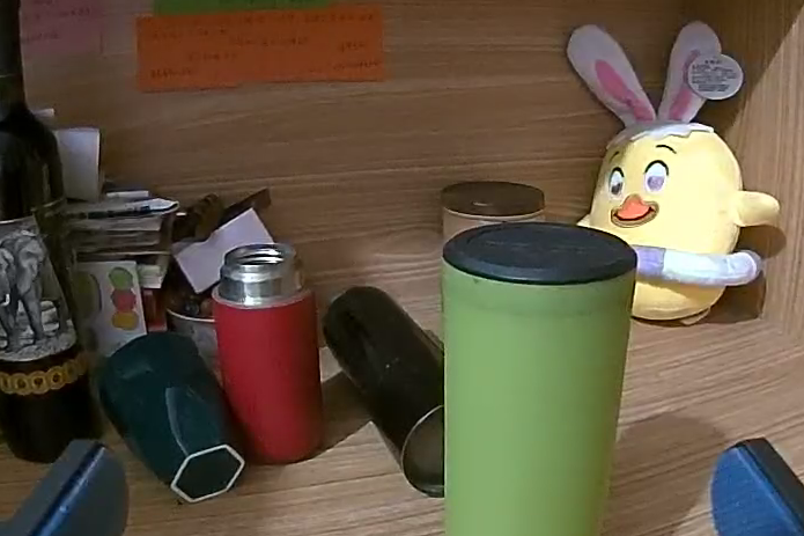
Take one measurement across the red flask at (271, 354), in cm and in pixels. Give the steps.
Physical size ≈ 5.7 cm
Endpoints: (219, 358), (317, 351)
Size in pixels = √((317 − 219)² + (358 − 351)²) = 98 px
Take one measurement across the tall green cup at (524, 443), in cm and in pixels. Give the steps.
Physical size ≈ 5.8 cm
Endpoints: (445, 443), (613, 443)
Size in pixels = 613 − 445 = 168 px
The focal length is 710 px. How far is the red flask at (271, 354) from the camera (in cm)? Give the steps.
Distance = focal length × physical size / size in pixels = 710 × 5.7 / 98 = 41.3 cm
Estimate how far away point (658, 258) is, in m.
0.548
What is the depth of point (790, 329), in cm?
57.8
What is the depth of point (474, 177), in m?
0.655
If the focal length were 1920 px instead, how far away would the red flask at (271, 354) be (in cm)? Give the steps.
Distance = focal length × physical size / size in pixels = 1920 × 5.7 / 98 = 111.7 cm
